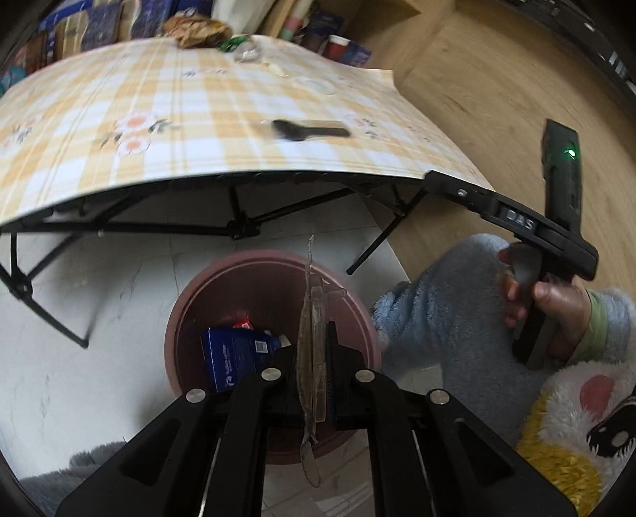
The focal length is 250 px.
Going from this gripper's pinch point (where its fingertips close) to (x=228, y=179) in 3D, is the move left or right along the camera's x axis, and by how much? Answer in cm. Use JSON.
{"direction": "left", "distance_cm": 5.8}

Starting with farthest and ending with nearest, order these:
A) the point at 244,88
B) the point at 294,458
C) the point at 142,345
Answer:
the point at 142,345 → the point at 244,88 → the point at 294,458

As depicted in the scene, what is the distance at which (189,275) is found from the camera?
1.909ft

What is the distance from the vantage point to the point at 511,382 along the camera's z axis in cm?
17.1

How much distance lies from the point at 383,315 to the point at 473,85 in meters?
0.763

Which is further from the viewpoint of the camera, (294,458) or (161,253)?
(161,253)

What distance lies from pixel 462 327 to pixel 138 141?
371 millimetres

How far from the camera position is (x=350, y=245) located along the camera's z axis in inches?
34.55

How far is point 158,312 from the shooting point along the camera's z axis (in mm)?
497

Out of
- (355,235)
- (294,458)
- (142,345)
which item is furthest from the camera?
(355,235)

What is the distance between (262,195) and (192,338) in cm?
63.2

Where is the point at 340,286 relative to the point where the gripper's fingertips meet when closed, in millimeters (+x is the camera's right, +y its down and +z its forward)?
(32, -6, 197)

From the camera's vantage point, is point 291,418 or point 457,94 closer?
point 291,418

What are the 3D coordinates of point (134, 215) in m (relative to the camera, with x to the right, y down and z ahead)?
(-0.547, -0.147, 0.576)

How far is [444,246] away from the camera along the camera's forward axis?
763mm

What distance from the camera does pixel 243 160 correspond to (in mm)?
155

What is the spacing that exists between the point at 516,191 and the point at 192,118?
0.763m

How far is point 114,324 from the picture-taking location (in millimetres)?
428

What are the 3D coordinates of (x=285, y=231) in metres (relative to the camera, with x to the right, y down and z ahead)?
(-0.100, -0.107, 0.787)

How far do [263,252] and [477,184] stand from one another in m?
0.461

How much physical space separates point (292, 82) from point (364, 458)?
0.829 meters

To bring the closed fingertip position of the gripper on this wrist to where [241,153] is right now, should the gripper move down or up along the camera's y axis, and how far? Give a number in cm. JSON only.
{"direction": "up", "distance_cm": 11.5}

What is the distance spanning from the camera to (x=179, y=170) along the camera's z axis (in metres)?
0.128

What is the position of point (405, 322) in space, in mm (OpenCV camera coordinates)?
(140, 90, 358)

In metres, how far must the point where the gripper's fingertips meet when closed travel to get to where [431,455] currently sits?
0.092

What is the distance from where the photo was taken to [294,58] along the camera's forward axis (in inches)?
15.82

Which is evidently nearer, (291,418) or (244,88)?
(291,418)
